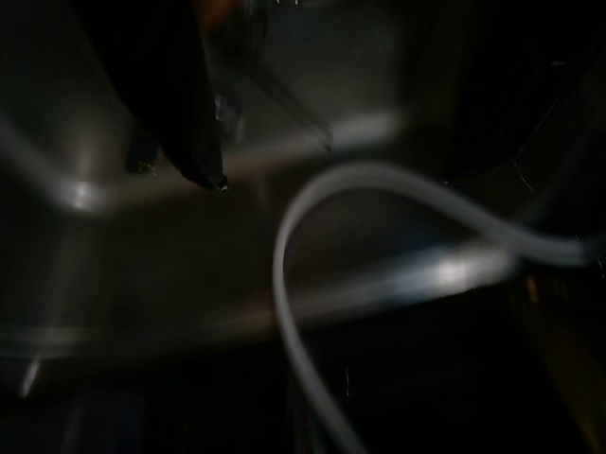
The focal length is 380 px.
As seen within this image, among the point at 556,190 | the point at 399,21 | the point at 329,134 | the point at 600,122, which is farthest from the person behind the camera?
the point at 329,134

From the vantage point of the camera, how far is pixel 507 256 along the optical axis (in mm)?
362

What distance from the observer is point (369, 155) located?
1.415 feet

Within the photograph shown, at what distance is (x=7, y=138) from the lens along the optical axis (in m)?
0.357

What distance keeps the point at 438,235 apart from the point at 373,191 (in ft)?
0.290

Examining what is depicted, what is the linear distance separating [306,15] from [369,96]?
0.117m

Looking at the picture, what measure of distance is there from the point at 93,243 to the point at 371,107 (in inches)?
14.00

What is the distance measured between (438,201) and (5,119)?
1.415ft

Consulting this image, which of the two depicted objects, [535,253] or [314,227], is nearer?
[535,253]

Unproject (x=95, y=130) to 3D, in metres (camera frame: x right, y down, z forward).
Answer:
(-0.234, -0.121, 0.418)

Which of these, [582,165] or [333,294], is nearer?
[582,165]

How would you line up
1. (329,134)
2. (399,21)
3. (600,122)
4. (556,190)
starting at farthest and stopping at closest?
(329,134) > (399,21) > (556,190) > (600,122)

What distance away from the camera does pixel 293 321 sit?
36.9 cm

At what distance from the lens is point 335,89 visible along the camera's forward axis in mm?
414

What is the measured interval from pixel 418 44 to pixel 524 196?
0.190 metres

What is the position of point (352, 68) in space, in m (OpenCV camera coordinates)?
(0.055, -0.182, 0.400)

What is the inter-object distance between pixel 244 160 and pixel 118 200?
162 millimetres

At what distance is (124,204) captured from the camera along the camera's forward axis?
45.6cm

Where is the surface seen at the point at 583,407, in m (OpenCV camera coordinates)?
(0.258, 0.156, 0.338)

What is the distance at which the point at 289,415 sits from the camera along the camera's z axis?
343 mm

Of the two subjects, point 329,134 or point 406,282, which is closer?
point 406,282

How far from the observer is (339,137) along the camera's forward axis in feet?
1.444

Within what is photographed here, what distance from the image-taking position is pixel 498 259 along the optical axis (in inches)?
14.41
